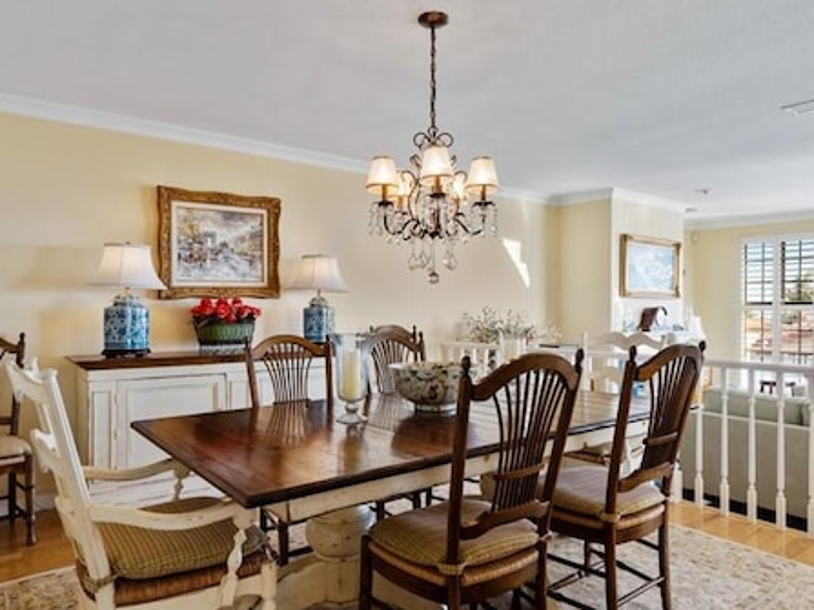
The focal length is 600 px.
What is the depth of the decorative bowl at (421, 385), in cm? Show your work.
Edges: (390, 376), (461, 376)
Actual size ≈ 28.5 cm
Apparent size = 461 - 390 = 71 px
Distance = focal length × actual size / apparent size = 600 × 28.5 / 71 = 240.8 cm
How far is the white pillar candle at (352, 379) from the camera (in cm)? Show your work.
Edges: (352, 349), (352, 402)
Actual size ≈ 20.8 cm
Apparent size = 402 - 349 = 53 px
Distance = focal length × actual size / apparent size = 600 × 20.8 / 53 = 235.5 cm
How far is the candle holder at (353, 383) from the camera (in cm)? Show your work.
Edges: (350, 333), (350, 424)
Actual size ≈ 36.1 cm
Apparent size = 424 - 333 = 91 px
Distance = focal length × actual size / apparent size = 600 × 36.1 / 91 = 238.0 cm
